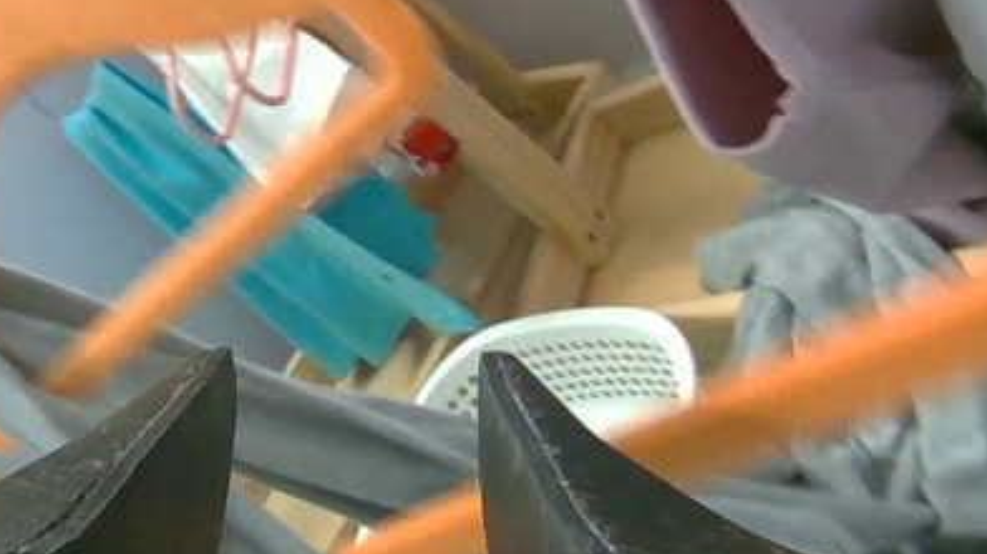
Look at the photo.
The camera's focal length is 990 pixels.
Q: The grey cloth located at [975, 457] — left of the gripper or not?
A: Nope
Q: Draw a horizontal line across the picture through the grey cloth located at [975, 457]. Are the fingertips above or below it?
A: Above
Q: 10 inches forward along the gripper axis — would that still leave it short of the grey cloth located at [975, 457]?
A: Nope
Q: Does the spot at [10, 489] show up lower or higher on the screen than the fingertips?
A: Lower
